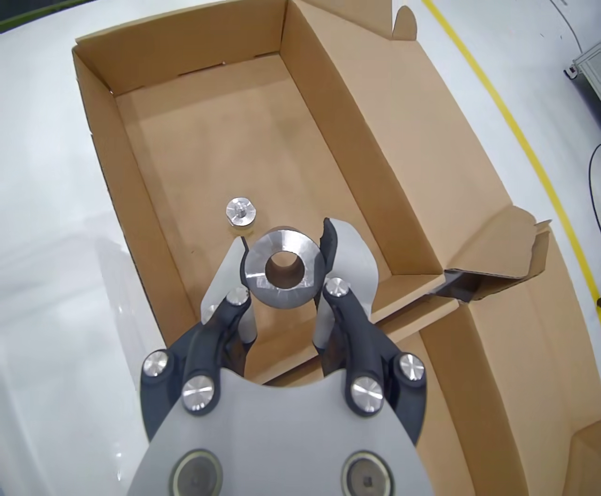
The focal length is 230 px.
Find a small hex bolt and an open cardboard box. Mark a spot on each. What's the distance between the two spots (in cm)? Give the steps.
Small hex bolt: at (241, 212), depth ~ 18.9 cm
Open cardboard box: at (155, 141), depth ~ 23.6 cm
Gap across the image ~ 13.2 cm
Depth gap = 23.6 - 18.9 = 4.7 cm
Total distance = sqrt(gap across the image**2 + depth gap**2) = sqrt(13.2**2 + 4.7**2) = 14.0 cm
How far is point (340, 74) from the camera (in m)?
0.206
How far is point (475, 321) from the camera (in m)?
0.181
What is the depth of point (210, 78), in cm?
26.1
